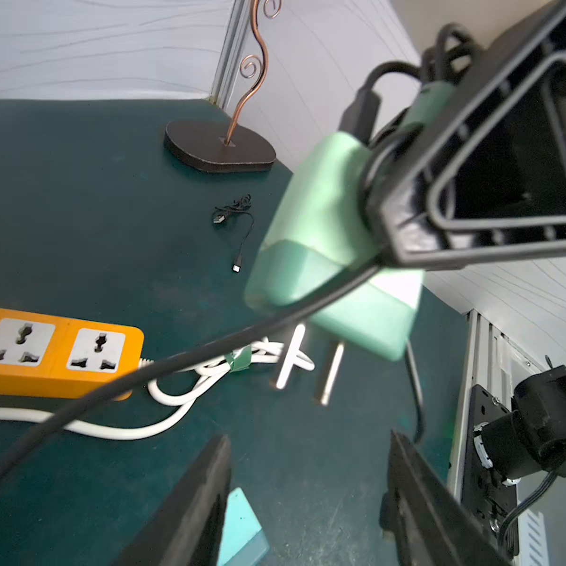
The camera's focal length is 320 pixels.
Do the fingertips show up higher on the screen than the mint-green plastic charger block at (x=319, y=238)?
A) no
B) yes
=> A)
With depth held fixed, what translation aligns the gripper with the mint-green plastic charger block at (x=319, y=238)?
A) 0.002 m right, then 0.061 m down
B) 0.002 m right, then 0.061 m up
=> B)
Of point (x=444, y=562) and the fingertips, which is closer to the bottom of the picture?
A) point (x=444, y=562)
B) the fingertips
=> A)
